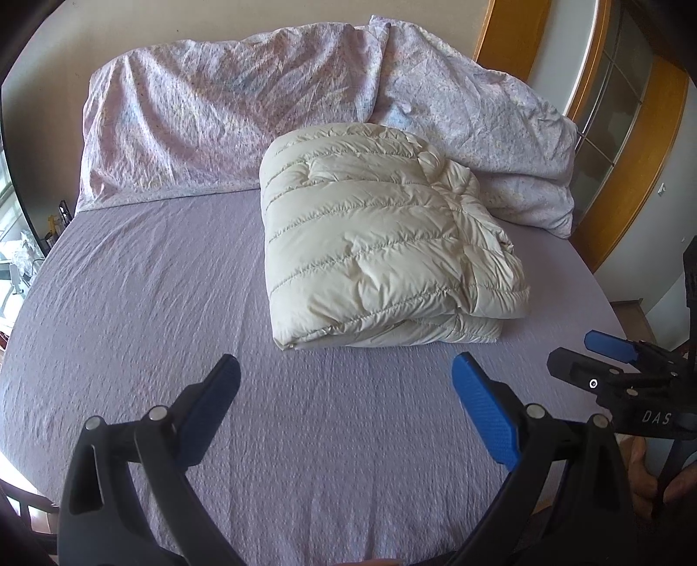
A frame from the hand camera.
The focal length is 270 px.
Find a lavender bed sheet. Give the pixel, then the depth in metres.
column 152, row 304, 0.24 m
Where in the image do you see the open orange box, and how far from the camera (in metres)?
I can't spot any open orange box.
